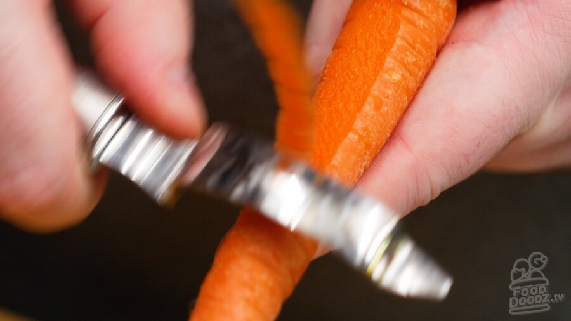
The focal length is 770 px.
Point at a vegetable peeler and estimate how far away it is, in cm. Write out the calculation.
Pixel: (255, 187)
Edges: (72, 101), (449, 276)
Span in pixels = sqrt((449 - 72)^2 + (276 - 101)^2) = 416 px
Real span: about 11.0 cm
Depth = focal length * real span / span in pixels = 770 * 11.0 / 416 = 20.4 cm
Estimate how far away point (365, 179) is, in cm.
24.6
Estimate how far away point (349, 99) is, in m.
0.245
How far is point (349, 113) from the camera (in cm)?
24.2
